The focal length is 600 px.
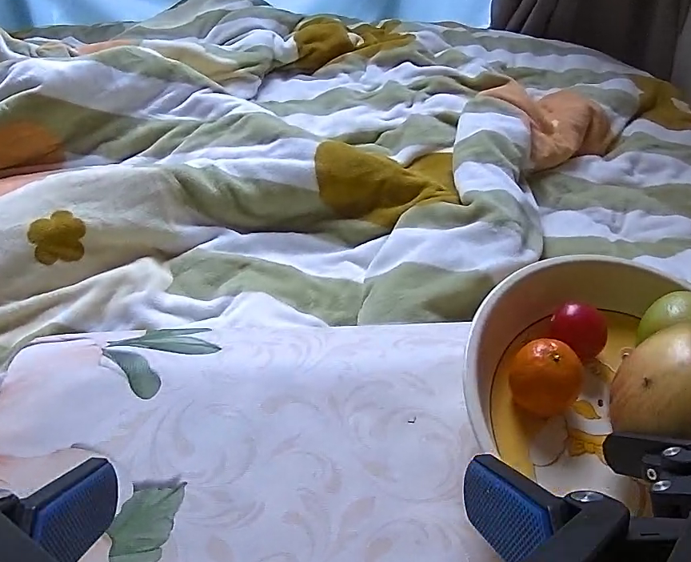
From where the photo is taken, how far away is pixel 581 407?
281mm

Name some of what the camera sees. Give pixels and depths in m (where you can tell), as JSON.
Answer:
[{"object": "rumpled striped floral blanket", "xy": [130, 155]}, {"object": "yellow apple", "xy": [681, 387], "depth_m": 0.215}, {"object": "bowl", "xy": [482, 355], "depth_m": 0.272}]

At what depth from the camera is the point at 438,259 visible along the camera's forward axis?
0.546 meters

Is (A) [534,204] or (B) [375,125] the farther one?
(B) [375,125]

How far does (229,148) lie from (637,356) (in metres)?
0.566

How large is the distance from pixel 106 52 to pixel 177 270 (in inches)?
14.75

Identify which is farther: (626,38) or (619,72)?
(626,38)

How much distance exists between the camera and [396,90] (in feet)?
2.928

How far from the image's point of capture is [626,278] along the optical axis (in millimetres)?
321

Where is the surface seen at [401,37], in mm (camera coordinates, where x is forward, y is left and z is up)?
(1011, -106, 438)

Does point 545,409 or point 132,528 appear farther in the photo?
point 545,409

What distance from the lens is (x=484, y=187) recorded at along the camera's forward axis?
63.1 centimetres

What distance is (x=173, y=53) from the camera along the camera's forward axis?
34.22 inches

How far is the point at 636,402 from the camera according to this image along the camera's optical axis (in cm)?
22.7

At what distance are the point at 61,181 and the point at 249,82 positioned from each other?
1.258ft

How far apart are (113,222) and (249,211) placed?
0.148 meters

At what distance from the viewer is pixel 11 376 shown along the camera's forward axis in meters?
0.273

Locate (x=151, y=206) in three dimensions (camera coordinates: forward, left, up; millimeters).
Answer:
(618, 207, 83)
